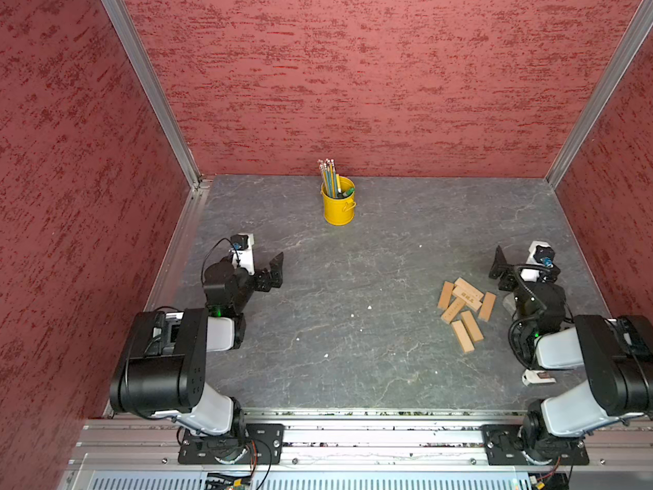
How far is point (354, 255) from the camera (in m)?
1.046
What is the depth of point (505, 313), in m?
0.943
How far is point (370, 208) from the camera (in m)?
1.158
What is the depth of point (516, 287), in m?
0.814
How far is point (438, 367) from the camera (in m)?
0.860
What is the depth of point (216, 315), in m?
0.743
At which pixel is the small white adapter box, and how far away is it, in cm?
(530, 376), 82.3 cm
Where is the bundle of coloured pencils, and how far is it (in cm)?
(333, 184), 105.3 cm
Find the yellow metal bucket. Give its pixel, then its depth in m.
(338, 210), 1.063 m
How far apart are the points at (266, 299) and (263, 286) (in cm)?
12.1
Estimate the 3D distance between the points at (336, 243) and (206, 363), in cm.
59.4
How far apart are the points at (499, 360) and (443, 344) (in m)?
0.131
